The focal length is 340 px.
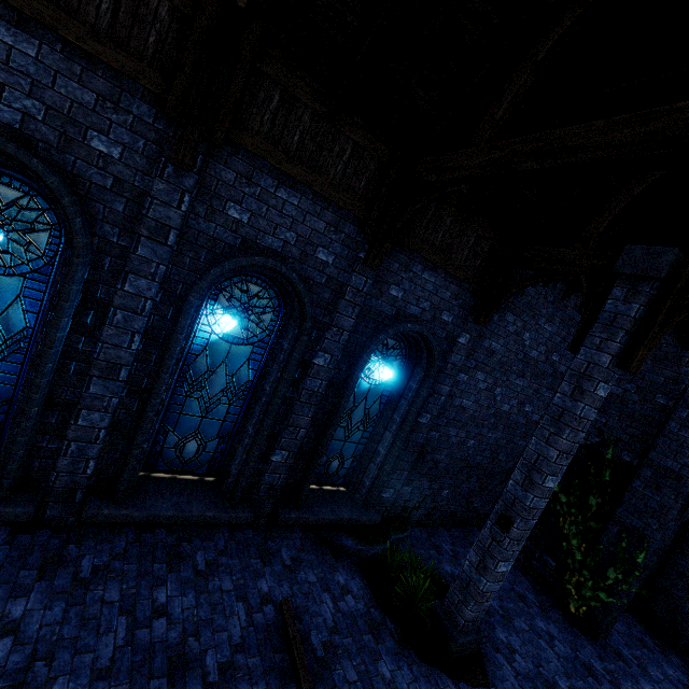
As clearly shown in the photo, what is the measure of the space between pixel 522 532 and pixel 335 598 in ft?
10.7

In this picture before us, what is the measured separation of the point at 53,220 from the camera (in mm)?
4199

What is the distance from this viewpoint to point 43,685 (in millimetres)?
3408

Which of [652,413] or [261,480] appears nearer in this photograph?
[261,480]

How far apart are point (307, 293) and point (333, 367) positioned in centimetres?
143

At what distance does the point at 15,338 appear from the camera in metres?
4.40

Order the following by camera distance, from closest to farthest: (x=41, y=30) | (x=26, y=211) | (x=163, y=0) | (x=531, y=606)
(x=41, y=30), (x=163, y=0), (x=26, y=211), (x=531, y=606)

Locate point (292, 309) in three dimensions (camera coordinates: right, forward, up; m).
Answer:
(-0.84, 5.57, 0.57)

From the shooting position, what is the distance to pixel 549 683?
6016mm

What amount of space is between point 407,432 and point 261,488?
10.1 ft

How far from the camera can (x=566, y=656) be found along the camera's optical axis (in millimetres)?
6809

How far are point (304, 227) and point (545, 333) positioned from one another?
6850 millimetres

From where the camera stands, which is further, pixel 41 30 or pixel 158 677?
pixel 158 677

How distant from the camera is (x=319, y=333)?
231 inches

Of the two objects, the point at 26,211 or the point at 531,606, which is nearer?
the point at 26,211

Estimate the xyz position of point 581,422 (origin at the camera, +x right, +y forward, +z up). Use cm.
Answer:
(353, 512, -116)

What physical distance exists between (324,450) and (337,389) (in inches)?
45.5

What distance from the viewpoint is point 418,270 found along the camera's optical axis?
637 cm

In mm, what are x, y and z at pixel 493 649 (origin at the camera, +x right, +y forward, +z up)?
(2680, 6191, -5485)

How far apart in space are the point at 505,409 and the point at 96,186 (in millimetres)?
9360

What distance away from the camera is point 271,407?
5652mm

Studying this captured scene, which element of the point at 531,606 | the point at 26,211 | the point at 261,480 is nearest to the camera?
the point at 26,211

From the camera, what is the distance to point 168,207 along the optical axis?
429cm
